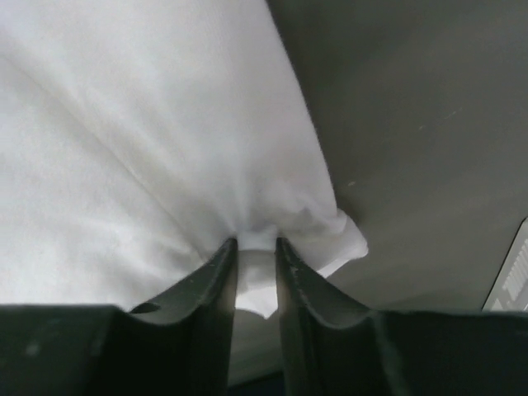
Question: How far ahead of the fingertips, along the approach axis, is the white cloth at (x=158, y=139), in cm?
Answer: approximately 0.8 centimetres

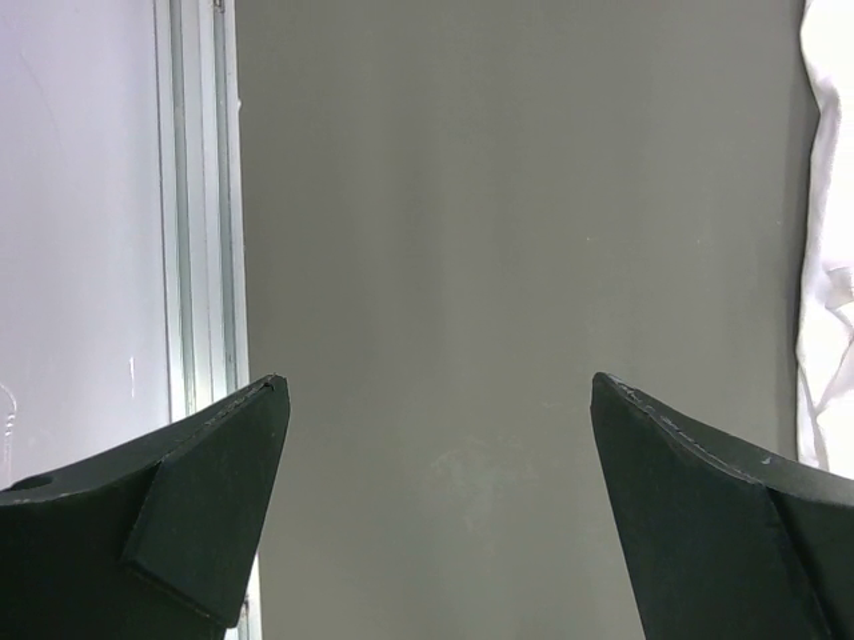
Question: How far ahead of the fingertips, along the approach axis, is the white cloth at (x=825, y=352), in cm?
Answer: approximately 14.4 centimetres

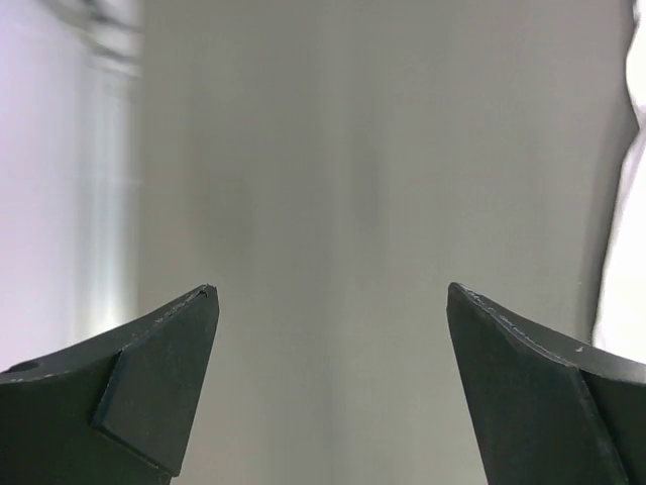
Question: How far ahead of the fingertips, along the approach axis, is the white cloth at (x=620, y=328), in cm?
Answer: approximately 7.4 centimetres

